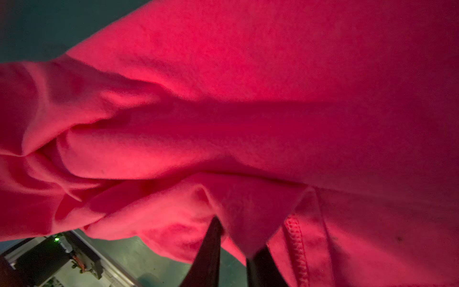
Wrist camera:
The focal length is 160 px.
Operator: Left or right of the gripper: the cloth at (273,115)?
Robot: right
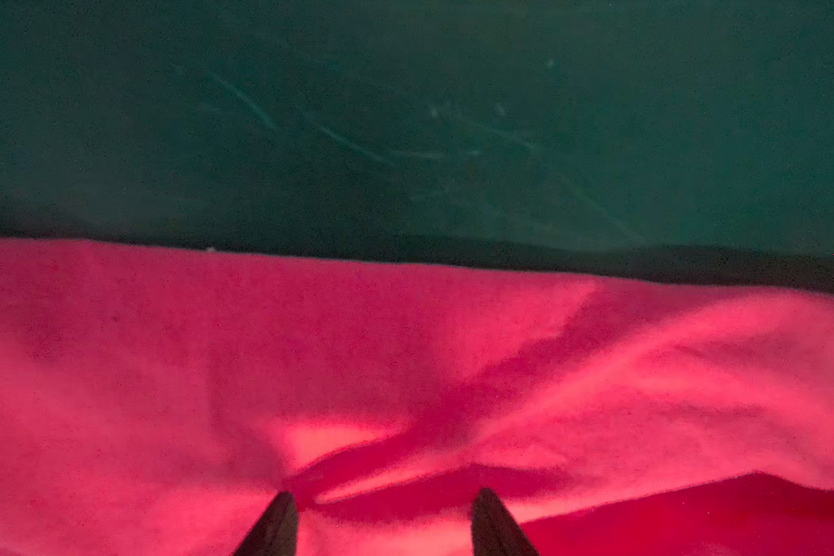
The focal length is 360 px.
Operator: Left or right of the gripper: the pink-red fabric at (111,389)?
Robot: left
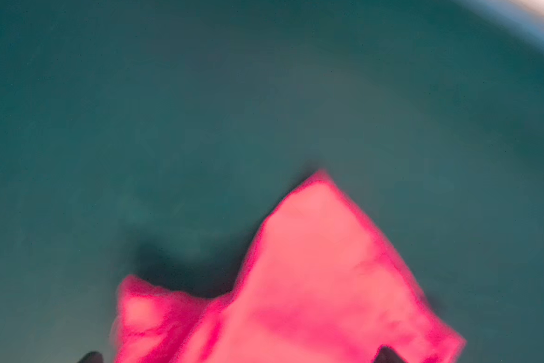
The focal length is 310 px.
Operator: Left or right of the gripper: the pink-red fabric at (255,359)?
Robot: right
